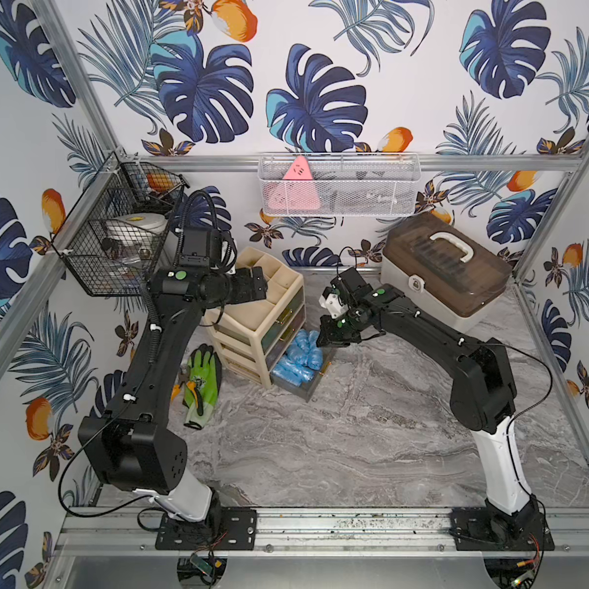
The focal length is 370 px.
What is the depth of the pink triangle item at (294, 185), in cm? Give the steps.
Edge pixels: (294, 160), (294, 210)
True size ≈ 11.9 cm
Size in pixels = 210 - 160 = 50 px
Depth = focal length · true size / size in pixels = 370 · 11.9 / 50 = 88.1 cm
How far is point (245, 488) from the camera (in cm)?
81.8
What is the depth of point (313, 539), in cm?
75.2
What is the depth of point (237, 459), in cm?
85.6
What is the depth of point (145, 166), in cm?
93.8
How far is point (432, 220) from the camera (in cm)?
110.2
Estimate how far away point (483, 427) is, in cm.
56.2
